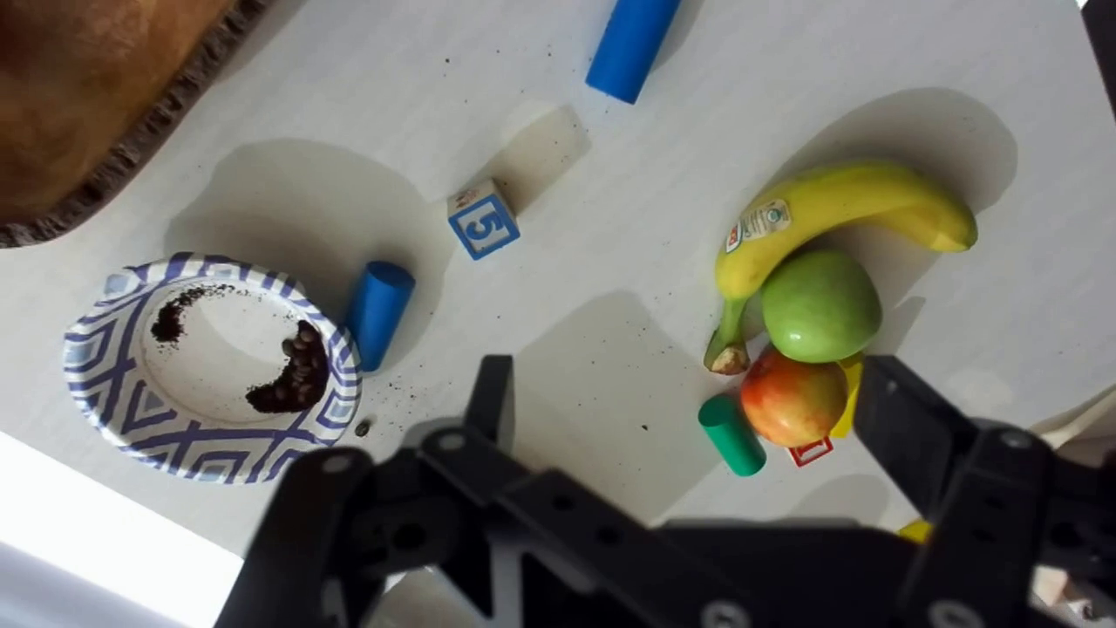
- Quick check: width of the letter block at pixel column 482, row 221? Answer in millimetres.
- About 32 mm.
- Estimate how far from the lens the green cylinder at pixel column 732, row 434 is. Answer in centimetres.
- Estimated at 45.5 cm.
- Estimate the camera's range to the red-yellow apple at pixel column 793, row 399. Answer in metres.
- Around 0.401 m.
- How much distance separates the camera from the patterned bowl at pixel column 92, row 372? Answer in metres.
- 0.346 m, roughly.
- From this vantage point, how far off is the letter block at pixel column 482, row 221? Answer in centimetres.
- Roughly 34.7 cm from the viewpoint.
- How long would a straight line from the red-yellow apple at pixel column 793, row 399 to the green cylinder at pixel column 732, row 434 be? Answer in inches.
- Straight line: 2.7 in.
